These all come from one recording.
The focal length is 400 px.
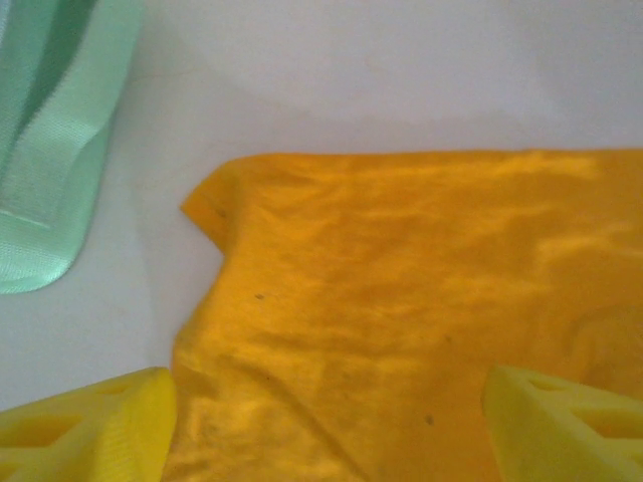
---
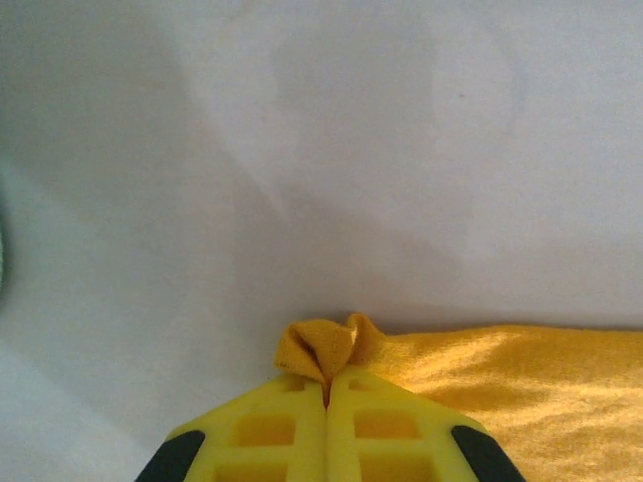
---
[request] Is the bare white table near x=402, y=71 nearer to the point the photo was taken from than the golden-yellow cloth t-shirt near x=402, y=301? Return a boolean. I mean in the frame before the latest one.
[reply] false
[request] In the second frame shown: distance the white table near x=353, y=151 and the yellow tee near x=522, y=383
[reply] I get 2.5 inches.
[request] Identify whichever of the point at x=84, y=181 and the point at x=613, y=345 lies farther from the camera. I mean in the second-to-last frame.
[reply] The point at x=84, y=181, it's more distant.
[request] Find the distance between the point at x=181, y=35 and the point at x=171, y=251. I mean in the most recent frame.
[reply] Approximately 1.6 inches.
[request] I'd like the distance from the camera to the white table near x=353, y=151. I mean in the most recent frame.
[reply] I'd estimate 2.9 inches.
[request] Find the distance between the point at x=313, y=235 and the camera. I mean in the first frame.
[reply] About 8.2 inches from the camera.
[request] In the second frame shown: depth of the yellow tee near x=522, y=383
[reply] About 3.4 inches from the camera.
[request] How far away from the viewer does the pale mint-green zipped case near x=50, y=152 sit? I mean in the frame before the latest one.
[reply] Its depth is about 7.2 inches.
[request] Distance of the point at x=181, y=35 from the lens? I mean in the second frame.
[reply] Somewhere near 2.7 inches.
